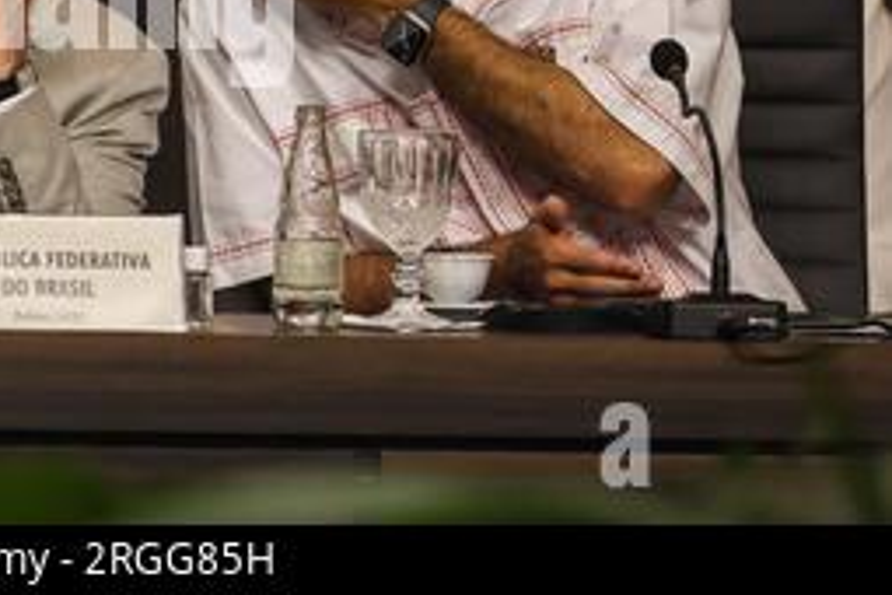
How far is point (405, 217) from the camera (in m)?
5.445
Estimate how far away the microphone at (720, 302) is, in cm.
526.6
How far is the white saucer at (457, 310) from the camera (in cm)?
562.1
